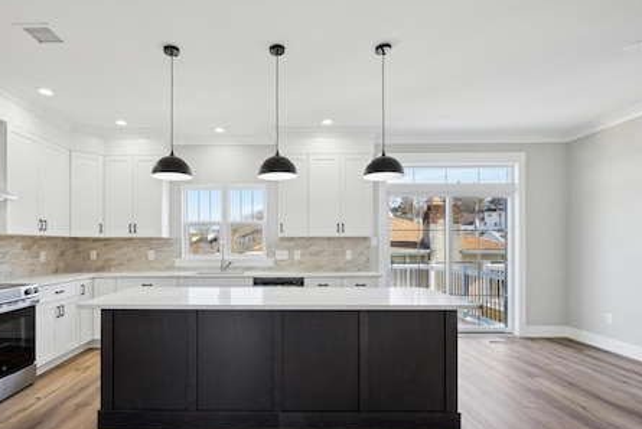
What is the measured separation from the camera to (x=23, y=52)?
9.59ft

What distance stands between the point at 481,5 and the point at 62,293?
4.35m

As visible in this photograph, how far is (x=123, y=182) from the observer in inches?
192

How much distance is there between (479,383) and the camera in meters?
3.64

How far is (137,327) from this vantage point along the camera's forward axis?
2.52 m

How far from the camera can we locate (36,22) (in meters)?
2.55

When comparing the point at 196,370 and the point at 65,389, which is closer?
the point at 196,370

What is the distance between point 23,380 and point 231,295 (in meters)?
2.13

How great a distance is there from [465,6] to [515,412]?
285 cm

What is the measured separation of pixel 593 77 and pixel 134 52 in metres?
3.94

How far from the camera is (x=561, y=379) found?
384 centimetres

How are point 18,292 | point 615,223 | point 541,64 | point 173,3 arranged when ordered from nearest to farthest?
point 173,3 < point 18,292 < point 541,64 < point 615,223

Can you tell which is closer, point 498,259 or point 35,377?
point 35,377

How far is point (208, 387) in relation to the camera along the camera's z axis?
8.31ft

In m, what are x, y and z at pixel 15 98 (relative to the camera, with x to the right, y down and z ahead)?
(-3.00, -1.12, 3.63)

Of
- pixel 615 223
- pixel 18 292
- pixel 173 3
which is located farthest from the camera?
pixel 615 223

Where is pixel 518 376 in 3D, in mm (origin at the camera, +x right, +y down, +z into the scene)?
(1846, 1551, 3872)

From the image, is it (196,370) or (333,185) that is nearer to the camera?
(196,370)

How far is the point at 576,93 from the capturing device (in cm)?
429

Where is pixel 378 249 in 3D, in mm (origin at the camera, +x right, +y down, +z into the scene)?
(729, 480, 5318)

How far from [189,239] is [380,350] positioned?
3384 millimetres

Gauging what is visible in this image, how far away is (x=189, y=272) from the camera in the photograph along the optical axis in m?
4.90

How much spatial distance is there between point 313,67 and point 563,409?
3.33 metres
